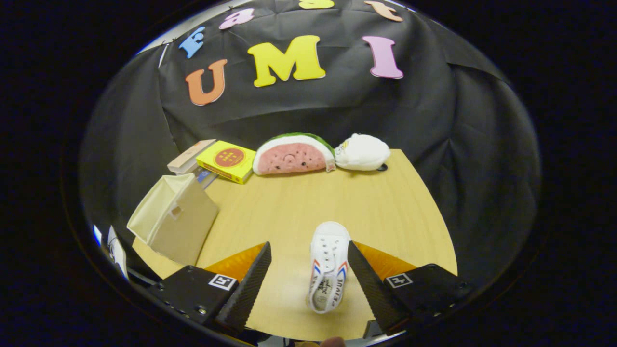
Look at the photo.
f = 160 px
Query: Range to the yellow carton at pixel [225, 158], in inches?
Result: ~21.9 inches
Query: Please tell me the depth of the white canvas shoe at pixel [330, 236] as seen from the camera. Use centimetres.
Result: ~27.3 centimetres
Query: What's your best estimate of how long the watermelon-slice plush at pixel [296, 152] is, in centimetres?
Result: ~26.6 centimetres
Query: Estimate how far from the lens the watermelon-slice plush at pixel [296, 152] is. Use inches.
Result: ~19.7 inches
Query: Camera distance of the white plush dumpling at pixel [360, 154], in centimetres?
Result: ~46.5 centimetres
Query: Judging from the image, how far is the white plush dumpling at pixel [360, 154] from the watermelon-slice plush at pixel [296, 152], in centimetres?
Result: ~20.5 centimetres
